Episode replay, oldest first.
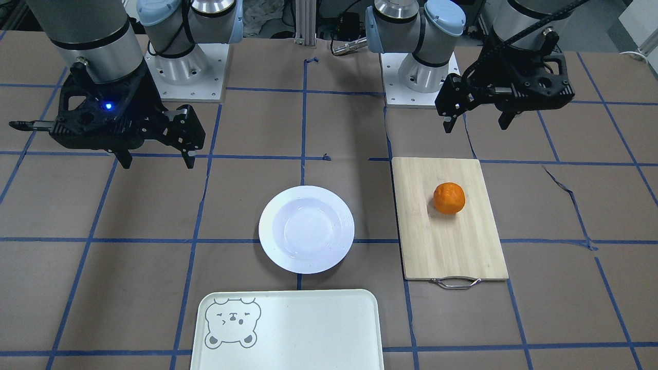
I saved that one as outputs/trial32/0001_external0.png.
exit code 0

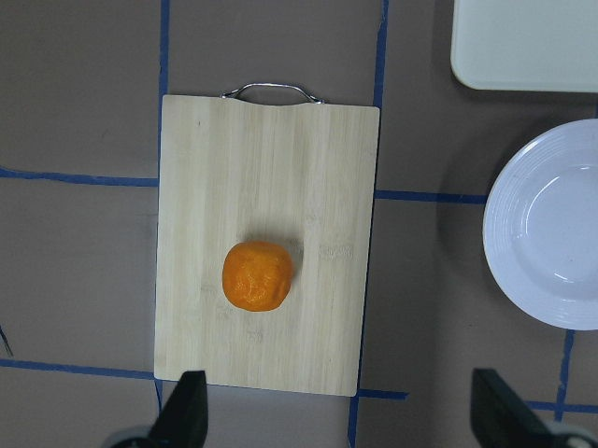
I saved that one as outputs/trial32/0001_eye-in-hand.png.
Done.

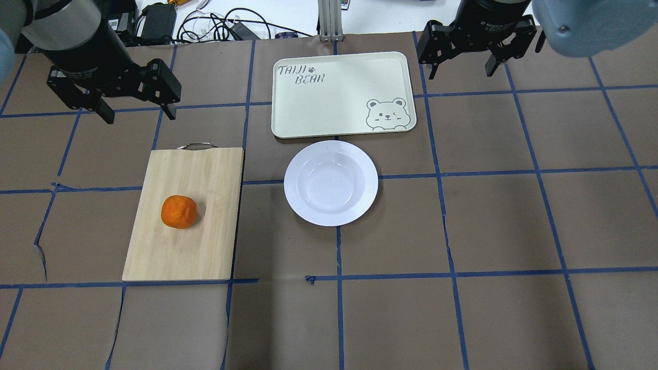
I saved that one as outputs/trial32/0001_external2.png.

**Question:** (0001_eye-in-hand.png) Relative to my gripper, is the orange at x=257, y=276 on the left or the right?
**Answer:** left

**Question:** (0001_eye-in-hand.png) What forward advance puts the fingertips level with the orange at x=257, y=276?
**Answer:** approximately 27.4cm

